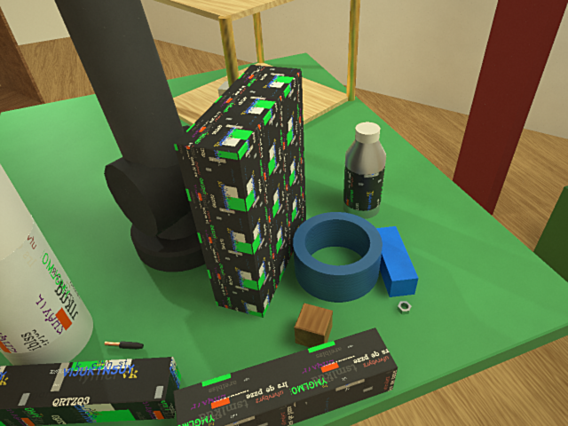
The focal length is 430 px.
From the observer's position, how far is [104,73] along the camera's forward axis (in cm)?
40.7

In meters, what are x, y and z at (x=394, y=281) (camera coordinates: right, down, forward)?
(0.123, 0.076, 0.473)

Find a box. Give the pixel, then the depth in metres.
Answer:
(248, 184), 0.364 metres

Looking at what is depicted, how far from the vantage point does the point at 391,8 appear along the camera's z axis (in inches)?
101.03

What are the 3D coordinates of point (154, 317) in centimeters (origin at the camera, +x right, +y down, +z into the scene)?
(-14.8, 12.0, 48.8)

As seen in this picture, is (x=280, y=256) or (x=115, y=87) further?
(x=280, y=256)

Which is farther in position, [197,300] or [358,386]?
[197,300]

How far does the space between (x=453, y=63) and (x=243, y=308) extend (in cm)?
251.5

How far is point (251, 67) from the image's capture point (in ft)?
1.50

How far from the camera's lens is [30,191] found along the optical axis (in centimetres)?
68.8

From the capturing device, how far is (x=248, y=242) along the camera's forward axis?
402mm

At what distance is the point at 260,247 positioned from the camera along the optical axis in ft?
1.40

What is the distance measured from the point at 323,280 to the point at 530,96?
4.866 ft

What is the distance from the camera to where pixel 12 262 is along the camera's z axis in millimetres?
361

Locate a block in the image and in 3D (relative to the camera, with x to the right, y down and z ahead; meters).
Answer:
(396,264), at (0.129, 0.060, 0.489)

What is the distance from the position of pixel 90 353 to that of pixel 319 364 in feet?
0.82

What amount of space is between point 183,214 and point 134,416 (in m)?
0.22

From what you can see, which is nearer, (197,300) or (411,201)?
(197,300)

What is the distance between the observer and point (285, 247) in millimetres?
513
